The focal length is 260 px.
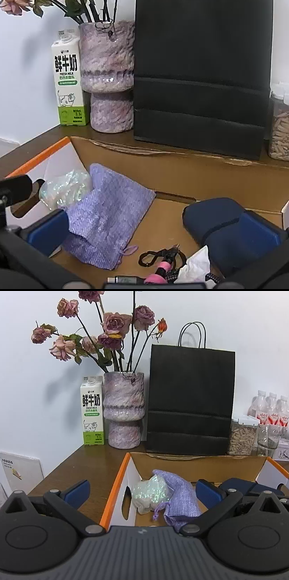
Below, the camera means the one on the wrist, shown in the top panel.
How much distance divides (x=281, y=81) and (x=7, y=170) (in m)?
0.570

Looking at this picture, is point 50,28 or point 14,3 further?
point 50,28

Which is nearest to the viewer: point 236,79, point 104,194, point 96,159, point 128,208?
point 104,194

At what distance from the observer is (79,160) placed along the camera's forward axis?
1.274 ft

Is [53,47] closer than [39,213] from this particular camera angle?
No

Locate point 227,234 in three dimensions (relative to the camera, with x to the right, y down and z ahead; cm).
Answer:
(7.8, 8.5, 22.9)

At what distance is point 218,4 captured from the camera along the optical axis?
0.383 meters

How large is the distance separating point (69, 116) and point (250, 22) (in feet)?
1.513

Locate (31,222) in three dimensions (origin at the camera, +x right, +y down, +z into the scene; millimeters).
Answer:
(-138, 93, 288)

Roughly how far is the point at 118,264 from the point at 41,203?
0.419 feet

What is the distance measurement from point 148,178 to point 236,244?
16.9cm

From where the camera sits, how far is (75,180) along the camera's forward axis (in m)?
0.298

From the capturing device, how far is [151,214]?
32.4 centimetres

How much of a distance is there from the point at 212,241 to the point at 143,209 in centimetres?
11.5

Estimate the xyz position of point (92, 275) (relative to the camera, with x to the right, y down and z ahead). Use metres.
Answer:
(-0.053, 0.131, 0.239)

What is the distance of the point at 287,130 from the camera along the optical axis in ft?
1.349

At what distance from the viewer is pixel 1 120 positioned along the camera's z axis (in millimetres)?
950

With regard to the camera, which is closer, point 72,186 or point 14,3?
point 72,186

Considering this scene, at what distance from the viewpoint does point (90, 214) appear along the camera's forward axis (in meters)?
0.253

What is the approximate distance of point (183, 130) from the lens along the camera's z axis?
49.4 cm

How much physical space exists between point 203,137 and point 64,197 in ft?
0.954

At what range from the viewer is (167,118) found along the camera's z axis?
0.500m

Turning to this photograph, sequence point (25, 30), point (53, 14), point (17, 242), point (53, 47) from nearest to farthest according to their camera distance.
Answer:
1. point (17, 242)
2. point (53, 47)
3. point (53, 14)
4. point (25, 30)
